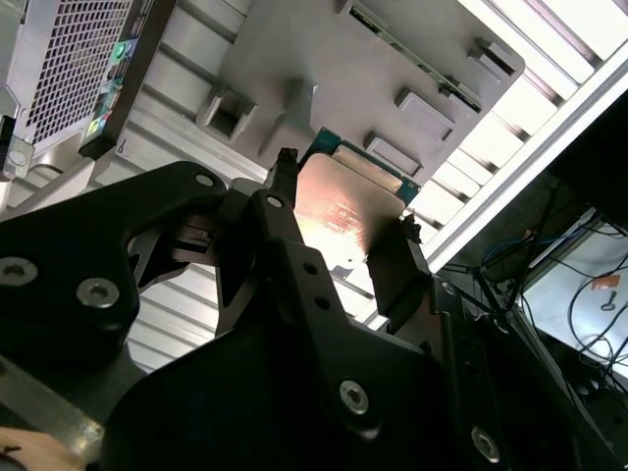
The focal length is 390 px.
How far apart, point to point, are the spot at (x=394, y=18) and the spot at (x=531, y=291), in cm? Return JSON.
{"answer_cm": 132.7}
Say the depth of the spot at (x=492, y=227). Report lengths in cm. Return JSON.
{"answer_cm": 140.1}
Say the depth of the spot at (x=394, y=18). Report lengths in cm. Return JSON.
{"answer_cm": 31.1}
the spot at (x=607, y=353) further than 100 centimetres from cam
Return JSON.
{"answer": true}
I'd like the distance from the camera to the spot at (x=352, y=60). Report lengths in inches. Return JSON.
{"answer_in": 12.9}
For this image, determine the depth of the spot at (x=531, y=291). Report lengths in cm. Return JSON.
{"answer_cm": 136.8}
